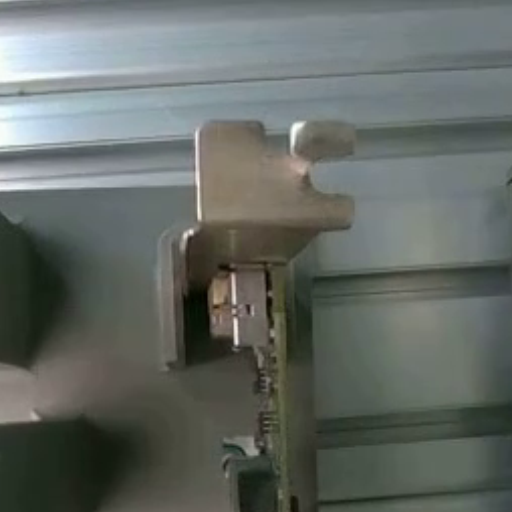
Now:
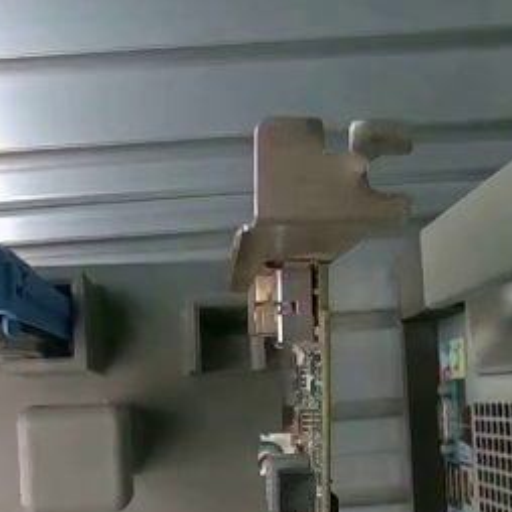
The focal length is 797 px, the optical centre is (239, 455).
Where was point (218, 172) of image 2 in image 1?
[216, 43]
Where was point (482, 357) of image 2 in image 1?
out of view
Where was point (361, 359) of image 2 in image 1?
[445, 345]
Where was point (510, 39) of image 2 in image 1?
out of view
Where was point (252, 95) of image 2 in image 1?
out of view
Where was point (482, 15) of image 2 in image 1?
out of view
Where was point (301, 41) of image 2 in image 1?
out of view
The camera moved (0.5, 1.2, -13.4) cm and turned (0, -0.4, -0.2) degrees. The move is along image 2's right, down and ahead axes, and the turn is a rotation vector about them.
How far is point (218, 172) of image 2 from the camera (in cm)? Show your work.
Same point in image 1: (216, 43)
Lens distortion: small
Without the rotation = (216, 43) rotated by (0, 0.4, 0.2) degrees = (223, 43)
Disparity in y = 43 - 172 = -129 px
Pixels from centre = 43 - 455 = -412 px
Depth = (focal length × move down - pixels from centre × move ahead) / disparity = (797 × 1.2 - (-412) × (-13.4)) / (-129) = (956.4 - 5520.8) / (-129) = -4564.4 / (-129) = 35.4 cm
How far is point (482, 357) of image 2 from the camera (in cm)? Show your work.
Same point in image 1: out of view, so can't triangulate
Depth ≈ 29.1 cm
